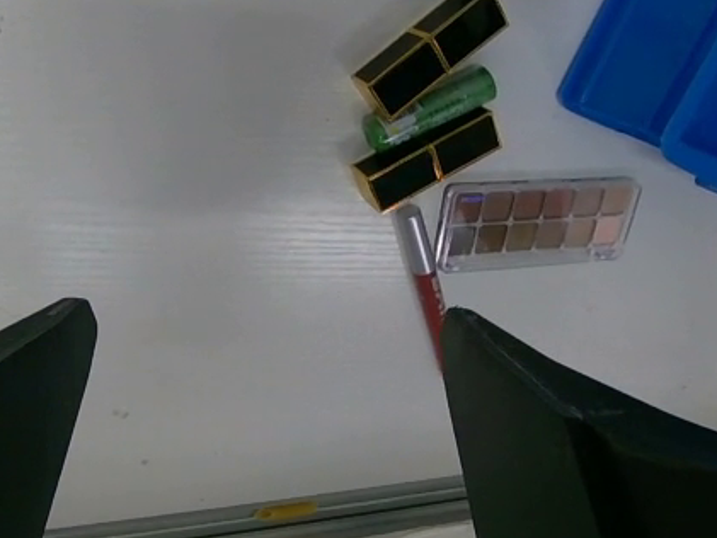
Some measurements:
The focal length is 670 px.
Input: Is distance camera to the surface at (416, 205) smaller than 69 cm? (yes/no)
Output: yes
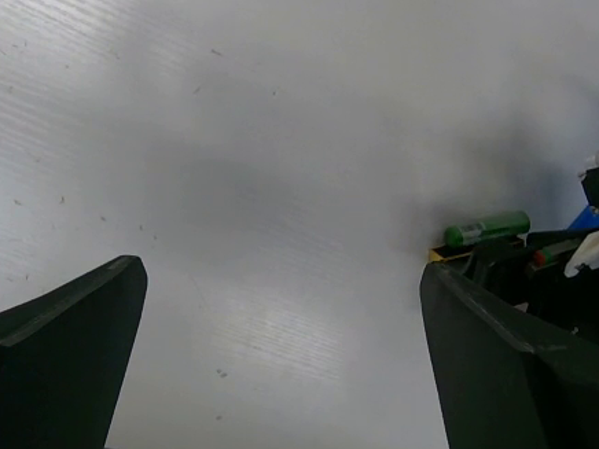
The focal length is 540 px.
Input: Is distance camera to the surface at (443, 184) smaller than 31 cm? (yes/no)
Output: no
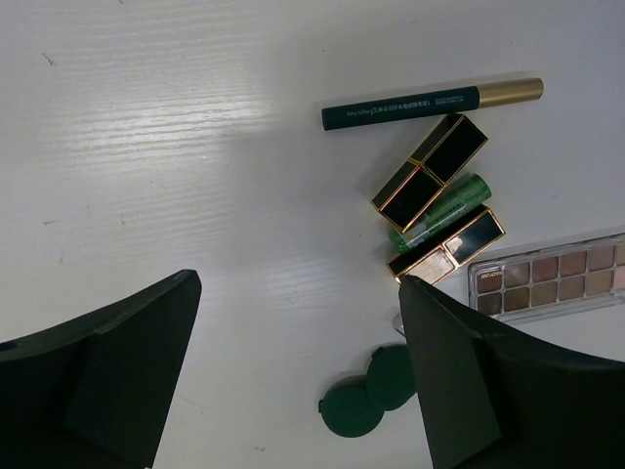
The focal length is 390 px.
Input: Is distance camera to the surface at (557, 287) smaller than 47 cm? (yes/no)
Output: yes
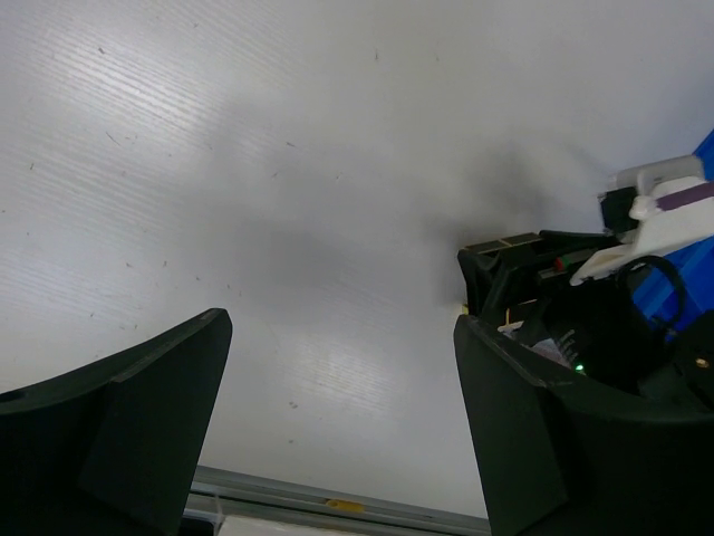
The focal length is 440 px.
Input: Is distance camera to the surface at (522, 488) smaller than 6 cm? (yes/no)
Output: no
